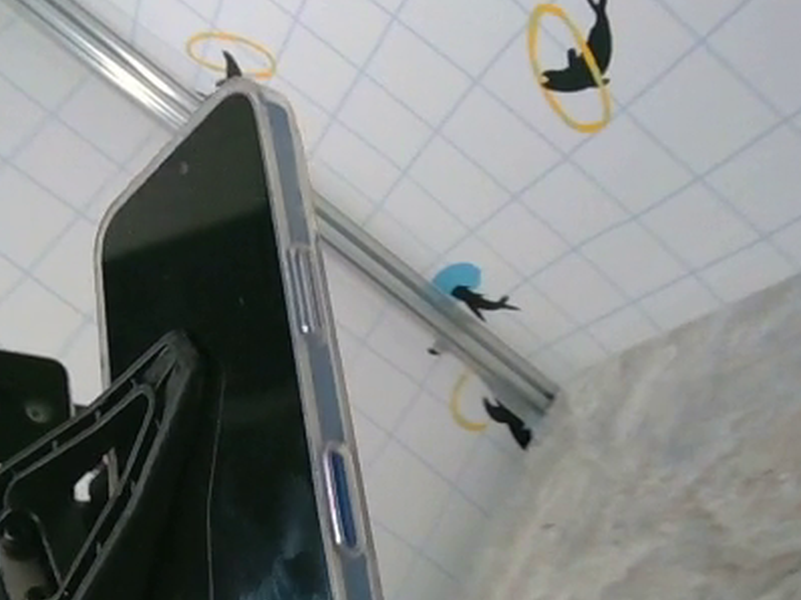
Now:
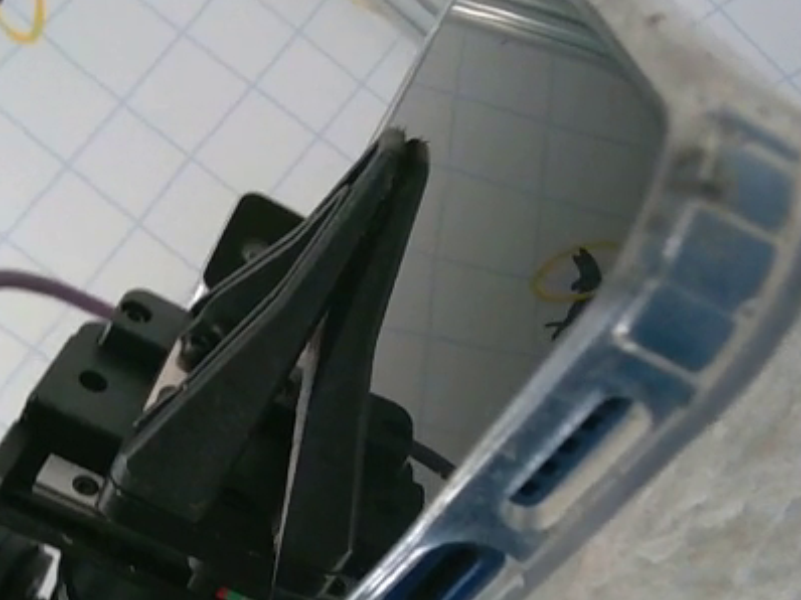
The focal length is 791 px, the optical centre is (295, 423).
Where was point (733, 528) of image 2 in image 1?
out of view
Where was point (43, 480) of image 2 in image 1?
moved
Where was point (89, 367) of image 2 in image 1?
moved
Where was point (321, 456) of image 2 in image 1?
moved
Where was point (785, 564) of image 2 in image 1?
out of view
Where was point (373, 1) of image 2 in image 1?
hidden
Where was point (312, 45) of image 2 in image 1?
hidden
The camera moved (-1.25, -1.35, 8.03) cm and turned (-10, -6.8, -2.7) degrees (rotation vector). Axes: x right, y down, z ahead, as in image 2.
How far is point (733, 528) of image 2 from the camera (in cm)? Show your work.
Match in image 1: out of view, so can't triangulate
Estimated depth ≈ 49.1 cm
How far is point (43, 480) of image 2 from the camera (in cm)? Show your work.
Match in image 1: it moved, so can't triangulate
Estimated depth ≈ 16.7 cm
